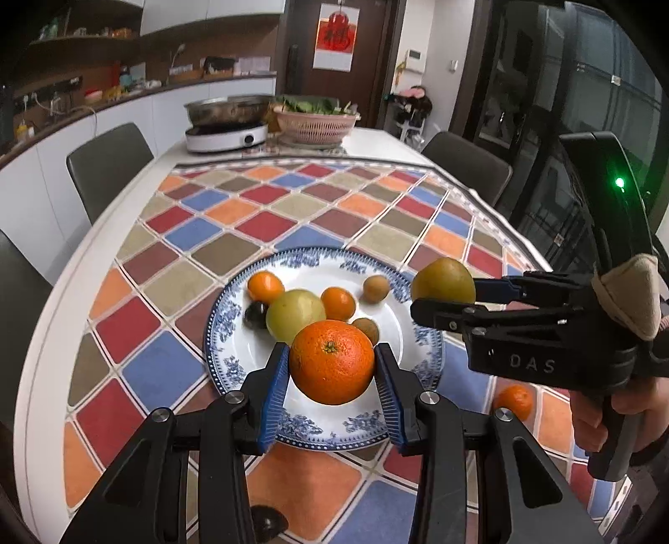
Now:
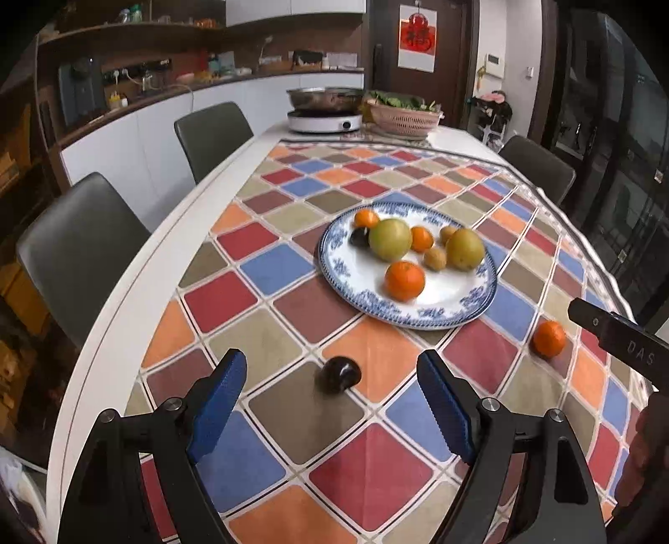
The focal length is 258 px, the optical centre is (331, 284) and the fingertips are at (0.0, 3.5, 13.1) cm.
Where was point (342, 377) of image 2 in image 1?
[266, 533]
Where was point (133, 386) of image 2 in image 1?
out of view
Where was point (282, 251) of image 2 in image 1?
[166, 343]
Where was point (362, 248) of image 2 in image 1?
[261, 332]
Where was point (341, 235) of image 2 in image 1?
[232, 315]
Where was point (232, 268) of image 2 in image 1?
[115, 375]
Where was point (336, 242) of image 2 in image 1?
[226, 329]
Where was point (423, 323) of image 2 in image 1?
[354, 442]
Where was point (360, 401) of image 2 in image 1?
[296, 541]
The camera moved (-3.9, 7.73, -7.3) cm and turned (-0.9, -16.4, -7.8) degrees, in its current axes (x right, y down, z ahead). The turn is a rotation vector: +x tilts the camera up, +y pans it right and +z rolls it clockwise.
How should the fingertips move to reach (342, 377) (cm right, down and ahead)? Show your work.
Same point in image 1: (266, 533)
Lens distortion: too large to triangulate
Depth ≈ 18.2 cm
Right of the camera ≈ 0.8 cm
Down from the camera ≈ 6.8 cm
From the fingertips = (right, down, depth) − fingertips = (0.8, 6.8, 18.2) − (0.0, 3.5, 13.1) = (0.8, 3.3, 5.1) cm
Between the fingers? no
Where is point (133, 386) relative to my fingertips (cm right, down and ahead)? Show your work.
Same point in image 1: out of view, so can't triangulate
Depth ≈ 18.1 cm
Right of the camera ≈ -19.3 cm
Down from the camera ≈ 10.0 cm
From the fingertips = (right, down, depth) − fingertips = (-19.3, 10.0, 18.1) − (0.0, 3.5, 13.1) = (-19.3, 6.5, 5.0) cm
Between the fingers? no
